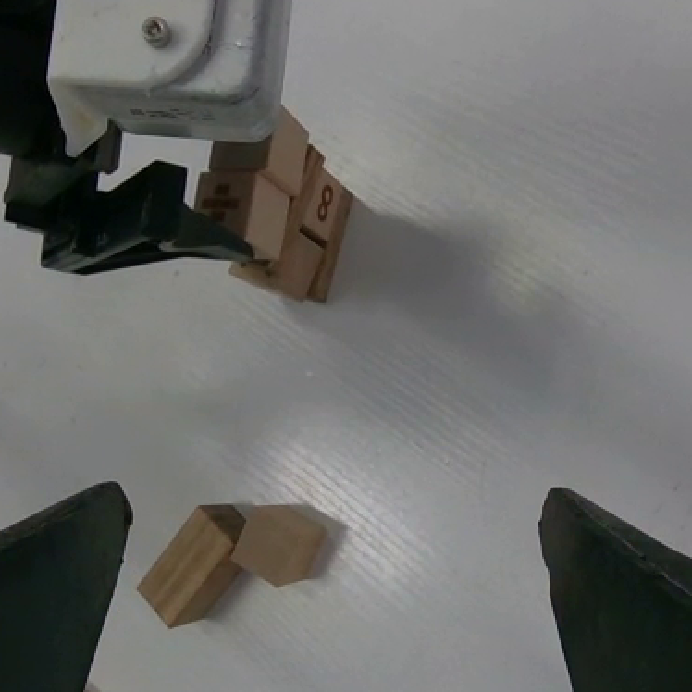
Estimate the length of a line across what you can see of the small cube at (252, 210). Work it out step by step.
True size ~ 4.2 cm
Endpoints: (203, 172), (283, 235)
Size in the image = sqrt((283 - 203)**2 + (235 - 172)**2) = 102 px
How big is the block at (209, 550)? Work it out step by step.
True size ~ 6.5 cm
Endpoints: (160, 617), (238, 513)
Size in the image = sqrt((238 - 160)**2 + (617 - 513)**2) = 130 px
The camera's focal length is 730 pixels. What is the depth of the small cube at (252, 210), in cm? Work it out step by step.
Distance from the camera = focal length * true size / size in the image = 730 * 4.2 / 102 = 30.1 cm
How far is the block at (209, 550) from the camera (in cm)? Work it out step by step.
Distance from the camera = focal length * true size / size in the image = 730 * 6.5 / 130 = 36.5 cm
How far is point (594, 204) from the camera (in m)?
0.334
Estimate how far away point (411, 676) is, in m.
0.349
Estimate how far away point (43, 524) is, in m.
0.117
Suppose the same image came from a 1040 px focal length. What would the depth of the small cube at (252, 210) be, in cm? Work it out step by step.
Distance from the camera = focal length * true size / size in the image = 1040 * 4.2 / 102 = 42.8 cm
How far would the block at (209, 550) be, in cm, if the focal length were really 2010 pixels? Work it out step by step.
Distance from the camera = focal length * true size / size in the image = 2010 * 6.5 / 130 = 100.5 cm
